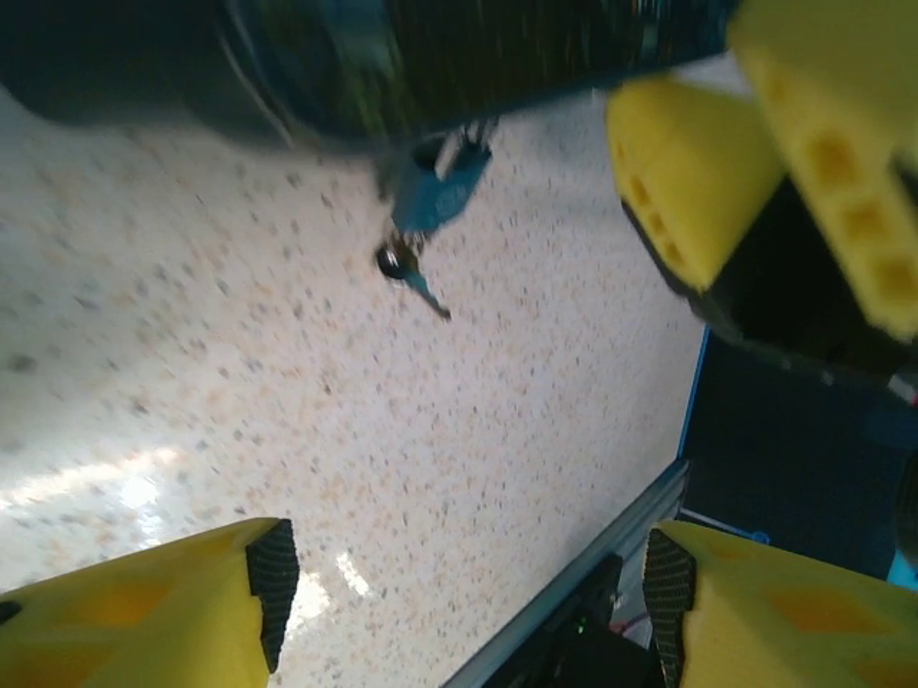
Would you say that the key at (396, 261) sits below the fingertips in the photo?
no
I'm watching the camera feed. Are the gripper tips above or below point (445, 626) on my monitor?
above
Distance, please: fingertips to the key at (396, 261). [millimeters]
103
